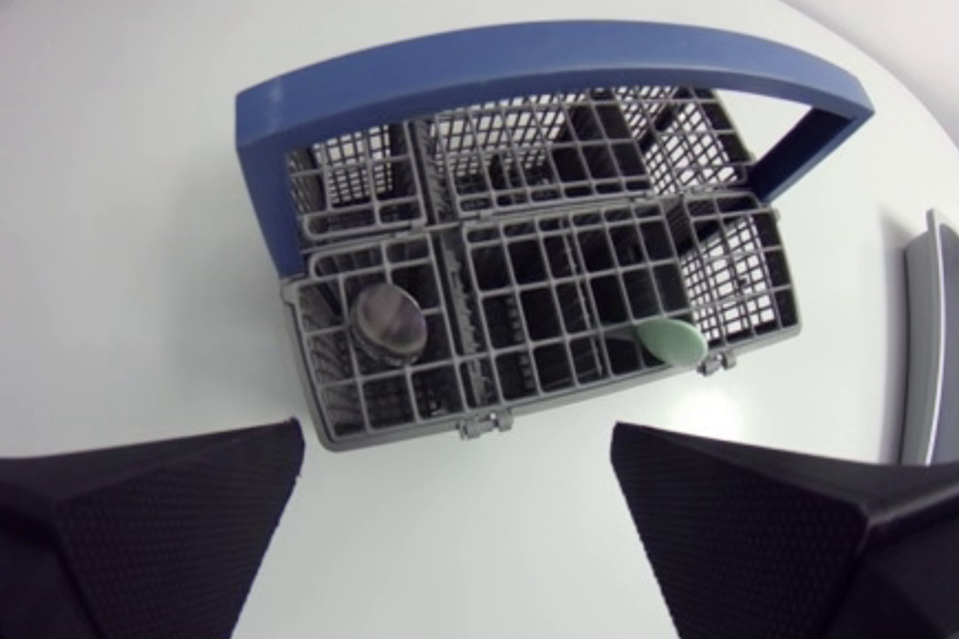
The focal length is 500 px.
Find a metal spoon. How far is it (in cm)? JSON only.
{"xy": [386, 322], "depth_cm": 16.2}
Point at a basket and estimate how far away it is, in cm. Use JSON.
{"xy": [523, 280], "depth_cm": 20.0}
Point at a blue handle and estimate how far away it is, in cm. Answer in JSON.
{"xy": [545, 69], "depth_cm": 9.4}
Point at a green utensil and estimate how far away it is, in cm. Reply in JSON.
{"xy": [675, 342], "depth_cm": 16.2}
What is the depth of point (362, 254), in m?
0.181
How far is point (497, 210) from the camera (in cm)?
18.9
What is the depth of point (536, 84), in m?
0.097
